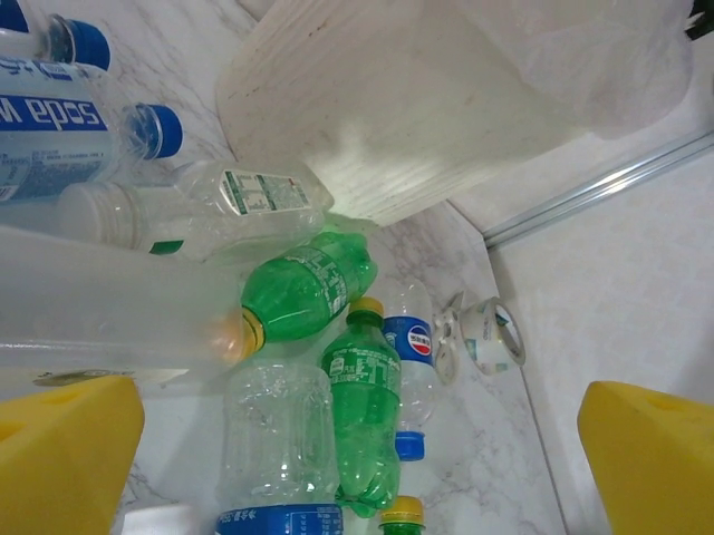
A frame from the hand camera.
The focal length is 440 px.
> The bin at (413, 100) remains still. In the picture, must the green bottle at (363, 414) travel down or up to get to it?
up
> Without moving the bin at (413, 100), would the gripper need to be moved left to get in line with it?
no
